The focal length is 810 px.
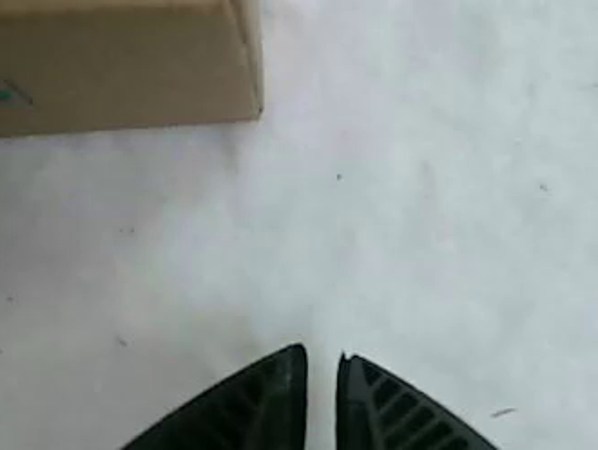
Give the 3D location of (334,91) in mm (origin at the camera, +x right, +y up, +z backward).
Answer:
(9, 33, -201)

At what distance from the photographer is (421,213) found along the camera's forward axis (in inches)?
7.63

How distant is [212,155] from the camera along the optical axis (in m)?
0.198

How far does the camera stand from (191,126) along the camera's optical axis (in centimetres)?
19.6

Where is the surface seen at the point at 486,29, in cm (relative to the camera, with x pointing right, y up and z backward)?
(4.6, 4.8, -20.1)

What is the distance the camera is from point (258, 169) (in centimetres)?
19.8

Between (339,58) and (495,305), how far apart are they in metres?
0.071

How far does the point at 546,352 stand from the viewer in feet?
0.618

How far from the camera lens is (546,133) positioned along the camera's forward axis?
19.6cm

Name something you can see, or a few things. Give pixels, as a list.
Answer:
- cardboard box (122, 49)

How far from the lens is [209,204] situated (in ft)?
0.639

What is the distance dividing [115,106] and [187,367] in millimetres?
60

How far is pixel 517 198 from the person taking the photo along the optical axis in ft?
0.636

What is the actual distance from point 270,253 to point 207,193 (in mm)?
21

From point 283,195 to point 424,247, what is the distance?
36mm
